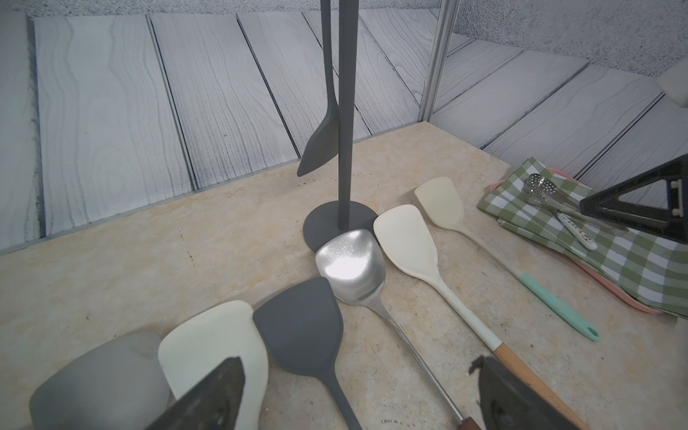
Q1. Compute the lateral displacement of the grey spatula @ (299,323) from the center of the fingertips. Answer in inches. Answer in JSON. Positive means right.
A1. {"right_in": -2.3}

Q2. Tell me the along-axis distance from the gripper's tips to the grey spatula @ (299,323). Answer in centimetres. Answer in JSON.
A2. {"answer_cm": 13.3}

